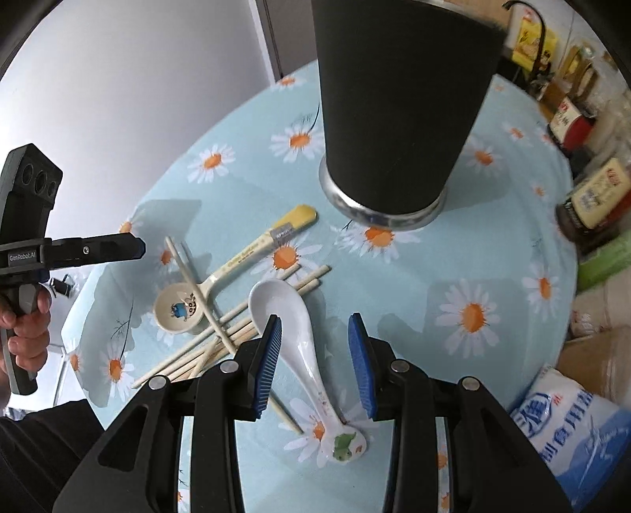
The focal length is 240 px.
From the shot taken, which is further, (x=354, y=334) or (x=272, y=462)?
(x=272, y=462)

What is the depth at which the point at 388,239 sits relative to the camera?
185mm

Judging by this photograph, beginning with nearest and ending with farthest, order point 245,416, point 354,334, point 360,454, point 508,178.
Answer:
point 245,416
point 354,334
point 360,454
point 508,178

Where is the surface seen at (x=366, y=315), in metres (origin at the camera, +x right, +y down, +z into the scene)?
(0.038, 0.038, 0.165)

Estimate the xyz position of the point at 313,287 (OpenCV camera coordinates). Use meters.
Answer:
(0.001, 0.019, 0.177)

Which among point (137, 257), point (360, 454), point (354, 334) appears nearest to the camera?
point (354, 334)

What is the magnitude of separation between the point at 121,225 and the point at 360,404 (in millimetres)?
313

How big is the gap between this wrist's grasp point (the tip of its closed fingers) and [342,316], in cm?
4.3

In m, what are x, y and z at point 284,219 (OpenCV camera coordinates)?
(-0.022, -0.034, 0.190)

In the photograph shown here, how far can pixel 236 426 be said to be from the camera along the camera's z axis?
143 millimetres

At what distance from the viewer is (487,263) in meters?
0.17

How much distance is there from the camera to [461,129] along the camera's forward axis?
0.10m

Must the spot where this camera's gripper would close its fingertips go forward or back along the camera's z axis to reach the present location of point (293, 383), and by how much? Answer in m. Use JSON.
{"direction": "forward", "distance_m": 0.024}

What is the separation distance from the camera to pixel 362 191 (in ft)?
0.57

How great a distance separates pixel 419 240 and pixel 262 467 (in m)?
0.22

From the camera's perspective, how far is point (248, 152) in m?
0.24

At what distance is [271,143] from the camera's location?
9.35 inches

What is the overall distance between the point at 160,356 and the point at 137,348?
0.107ft

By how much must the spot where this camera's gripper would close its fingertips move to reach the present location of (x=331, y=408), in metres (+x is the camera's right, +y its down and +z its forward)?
(0.011, 0.062, 0.013)

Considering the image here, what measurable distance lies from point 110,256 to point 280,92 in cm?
29.5

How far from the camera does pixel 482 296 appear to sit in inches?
6.24

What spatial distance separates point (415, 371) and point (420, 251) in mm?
124

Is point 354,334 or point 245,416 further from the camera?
point 354,334

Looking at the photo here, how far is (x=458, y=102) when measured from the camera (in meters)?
0.08

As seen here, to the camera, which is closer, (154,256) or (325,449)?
(325,449)

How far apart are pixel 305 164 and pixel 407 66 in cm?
15.7

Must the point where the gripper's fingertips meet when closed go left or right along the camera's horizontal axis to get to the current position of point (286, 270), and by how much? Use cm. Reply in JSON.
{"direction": "left", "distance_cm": 2.1}
